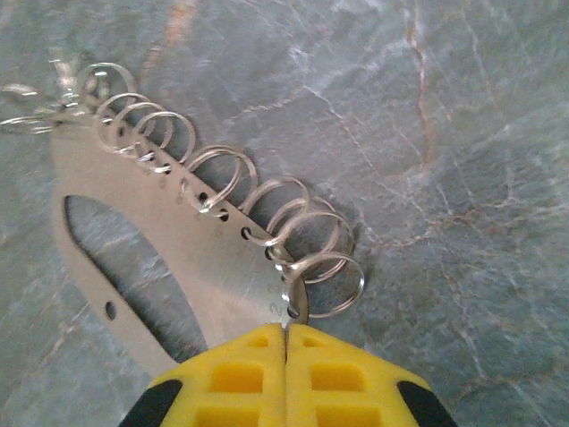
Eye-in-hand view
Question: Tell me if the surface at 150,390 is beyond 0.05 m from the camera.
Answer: Yes

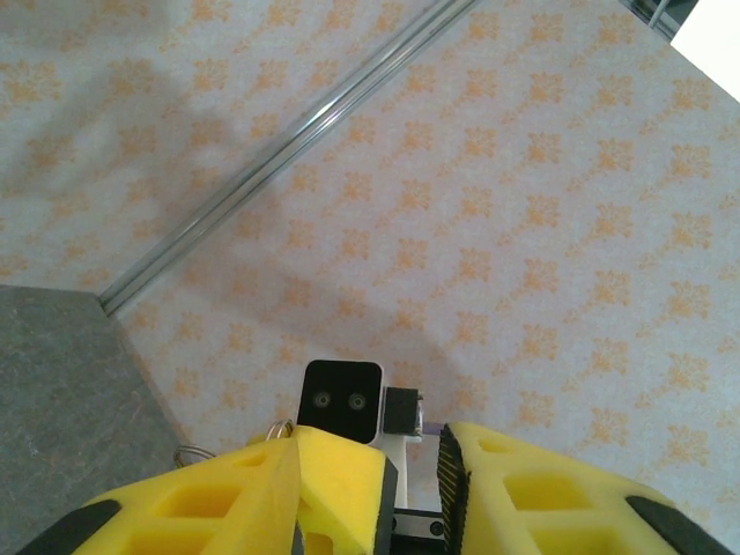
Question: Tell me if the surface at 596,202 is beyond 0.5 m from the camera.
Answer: Yes

